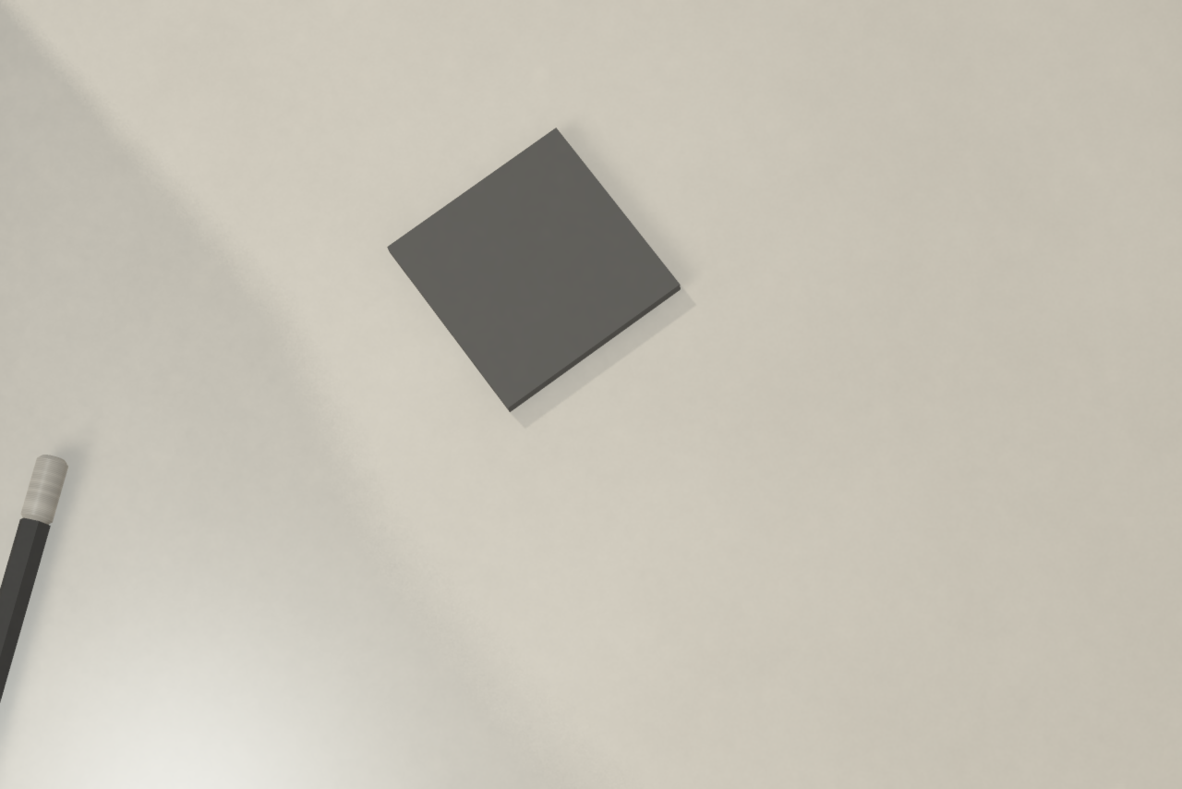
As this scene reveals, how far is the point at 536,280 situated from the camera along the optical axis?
0.529 m

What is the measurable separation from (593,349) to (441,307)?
0.035 metres

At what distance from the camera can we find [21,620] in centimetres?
51.6

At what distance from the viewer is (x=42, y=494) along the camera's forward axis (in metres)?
0.521

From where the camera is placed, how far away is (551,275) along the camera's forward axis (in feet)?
1.737

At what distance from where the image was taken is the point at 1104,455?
514mm

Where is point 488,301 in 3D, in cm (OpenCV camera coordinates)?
(-2.3, -2.1, 52.9)

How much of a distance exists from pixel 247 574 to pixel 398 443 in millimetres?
43

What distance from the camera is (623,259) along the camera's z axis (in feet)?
1.737

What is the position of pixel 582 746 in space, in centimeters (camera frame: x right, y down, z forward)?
(-0.2, 7.4, 50.5)

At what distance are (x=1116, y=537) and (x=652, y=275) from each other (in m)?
0.115

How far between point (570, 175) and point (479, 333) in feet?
0.137

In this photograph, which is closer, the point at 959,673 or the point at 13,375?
the point at 959,673

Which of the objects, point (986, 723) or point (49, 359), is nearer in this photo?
point (986, 723)

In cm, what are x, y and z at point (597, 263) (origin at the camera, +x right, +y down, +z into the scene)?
(0.2, -2.9, 52.9)

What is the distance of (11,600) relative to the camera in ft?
1.690

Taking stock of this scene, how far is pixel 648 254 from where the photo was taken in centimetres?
52.9

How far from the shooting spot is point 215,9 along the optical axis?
21.93 inches

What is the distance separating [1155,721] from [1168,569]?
3.2cm

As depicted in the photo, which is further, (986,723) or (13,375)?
(13,375)
